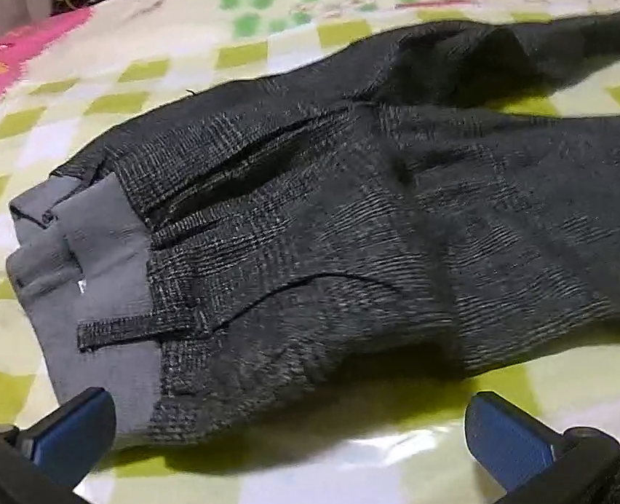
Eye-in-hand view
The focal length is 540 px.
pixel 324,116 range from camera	31.9 centimetres
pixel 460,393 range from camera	19.5 centimetres
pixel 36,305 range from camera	26.3 centimetres
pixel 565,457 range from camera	8.4 centimetres
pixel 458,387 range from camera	19.8 centimetres
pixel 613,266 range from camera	22.6 centimetres
